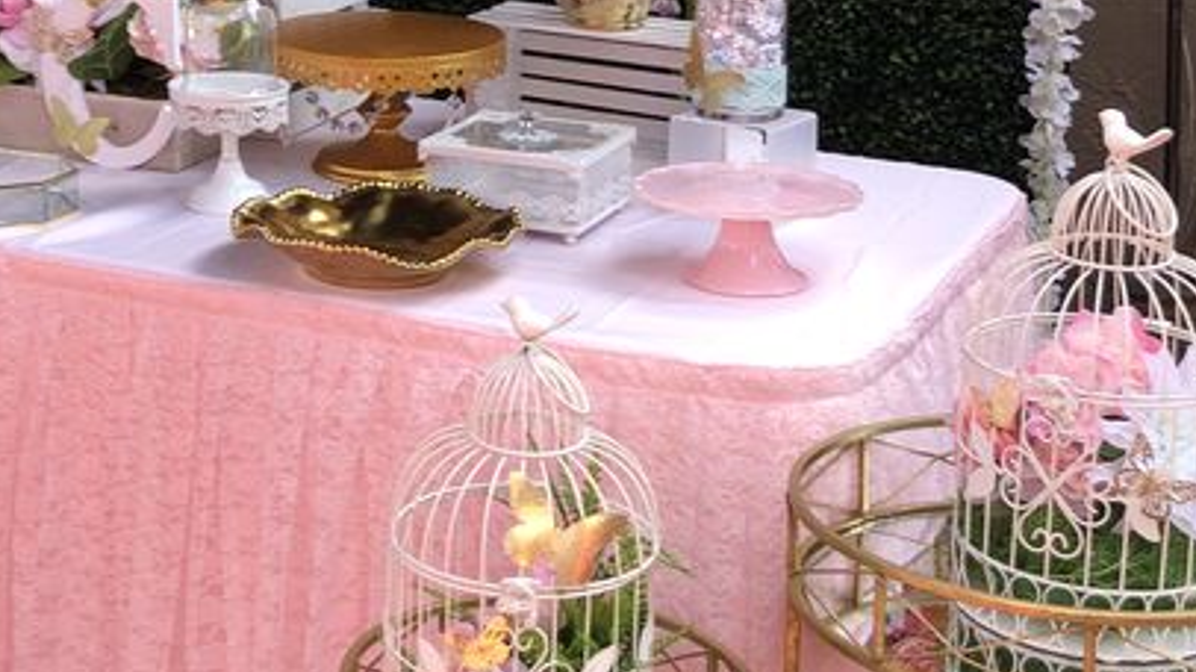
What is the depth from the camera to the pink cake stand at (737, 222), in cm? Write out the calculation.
Edges: (640, 198), (859, 198)
Physical size across the view ≈ 21.8 cm
Size in pixels = 859 - 640 = 219 px
Focal length ≈ 2340 px
Distance = focal length * physical size / size in pixels = 2340 * 21.8 / 219 = 232.9 cm
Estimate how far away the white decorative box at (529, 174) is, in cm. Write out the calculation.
Edges: (423, 154), (633, 191)
Physical size across the view ≈ 23.2 cm
Size in pixels = sqrt((633 - 423)^2 + (191 - 154)^2) = 213 px
Distance = focal length * physical size / size in pixels = 2340 * 23.2 / 213 = 254.9 cm
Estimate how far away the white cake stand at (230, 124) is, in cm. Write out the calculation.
Edges: (227, 69), (227, 220)
Physical size across the view ≈ 16.9 cm
Size in pixels = 220 - 69 = 151 px
Distance = focal length * physical size / size in pixels = 2340 * 16.9 / 151 = 261.9 cm
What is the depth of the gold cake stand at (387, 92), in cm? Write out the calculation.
Edges: (273, 55), (506, 55)
Physical size across the view ≈ 25.2 cm
Size in pixels = 506 - 273 = 233 px
Distance = focal length * physical size / size in pixels = 2340 * 25.2 / 233 = 253.1 cm
